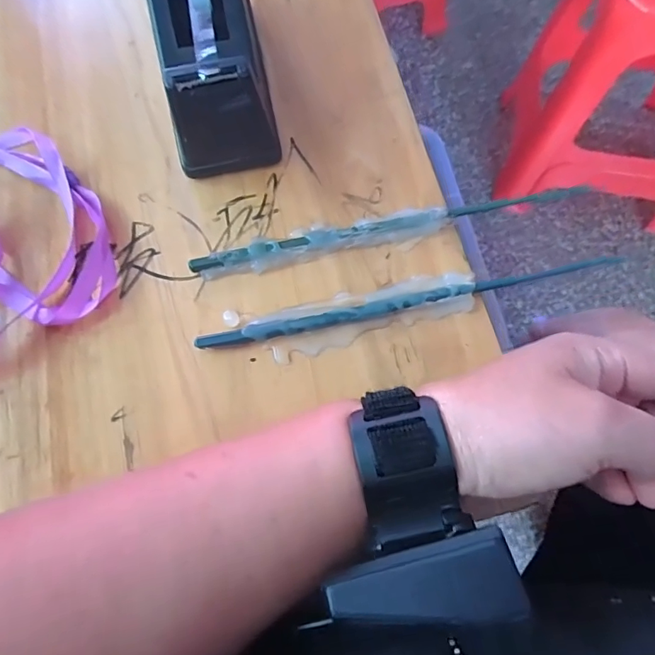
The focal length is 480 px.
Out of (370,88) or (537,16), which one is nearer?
(370,88)

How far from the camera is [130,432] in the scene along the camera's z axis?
25.0 cm

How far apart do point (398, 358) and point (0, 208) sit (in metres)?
0.26

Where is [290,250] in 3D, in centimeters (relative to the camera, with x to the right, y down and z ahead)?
(-2.1, -4.4, 27.6)

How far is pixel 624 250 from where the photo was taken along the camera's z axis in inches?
41.06

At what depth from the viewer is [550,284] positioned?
3.355ft

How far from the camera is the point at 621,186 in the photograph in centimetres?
94.8

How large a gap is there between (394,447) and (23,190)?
28.1 centimetres

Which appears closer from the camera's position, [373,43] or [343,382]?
[343,382]

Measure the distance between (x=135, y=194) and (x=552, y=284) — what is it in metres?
0.94

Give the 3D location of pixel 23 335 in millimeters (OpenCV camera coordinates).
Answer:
(-169, 4, 267)

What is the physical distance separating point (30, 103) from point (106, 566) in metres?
0.31

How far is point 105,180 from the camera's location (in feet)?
0.98

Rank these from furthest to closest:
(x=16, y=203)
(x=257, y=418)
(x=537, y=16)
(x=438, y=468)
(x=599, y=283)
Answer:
1. (x=537, y=16)
2. (x=599, y=283)
3. (x=16, y=203)
4. (x=257, y=418)
5. (x=438, y=468)

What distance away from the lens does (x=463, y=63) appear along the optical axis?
1265 millimetres

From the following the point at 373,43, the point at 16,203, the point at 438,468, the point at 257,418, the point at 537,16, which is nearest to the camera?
the point at 438,468

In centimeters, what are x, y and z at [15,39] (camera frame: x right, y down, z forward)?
(-22.3, -20.5, 34.4)

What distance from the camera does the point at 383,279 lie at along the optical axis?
0.28 meters

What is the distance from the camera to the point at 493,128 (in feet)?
3.81

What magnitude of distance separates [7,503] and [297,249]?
19.8 centimetres

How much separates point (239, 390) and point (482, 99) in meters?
1.20

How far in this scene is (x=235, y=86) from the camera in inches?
9.67

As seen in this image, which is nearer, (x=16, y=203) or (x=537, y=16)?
(x=16, y=203)
